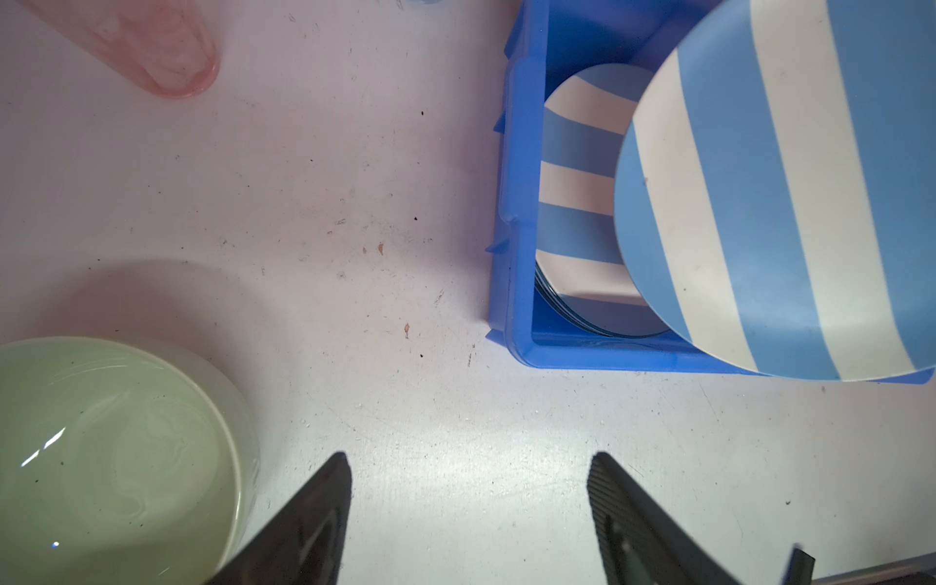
Relative to the fingertips, is the green bowl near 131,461 or the blue-white striped plate near 775,185 nearer?

That's the blue-white striped plate.

Approach-axis distance from fingertips to the blue plastic bin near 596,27, please. No need to be exact.

Approximately 0.24 m.

To point the jaws dead-on at the blue plastic bin, how much should they move horizontally and vertically in the gripper's frame? No need to be exact.

0.10 m right and 0.14 m up in the gripper's own frame.

